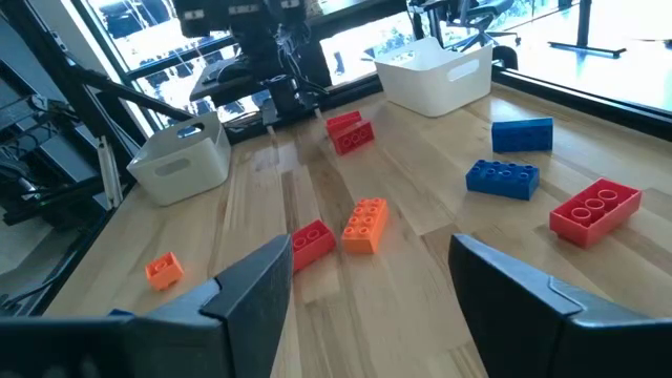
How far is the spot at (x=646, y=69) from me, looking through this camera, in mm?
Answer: 2170
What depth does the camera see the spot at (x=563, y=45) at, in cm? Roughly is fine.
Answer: 309
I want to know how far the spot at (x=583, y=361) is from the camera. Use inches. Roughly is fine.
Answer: 2
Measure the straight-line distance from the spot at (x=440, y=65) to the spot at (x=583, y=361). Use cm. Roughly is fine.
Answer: 51
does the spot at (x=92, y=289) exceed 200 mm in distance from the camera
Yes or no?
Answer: yes
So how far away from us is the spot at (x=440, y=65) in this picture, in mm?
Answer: 502
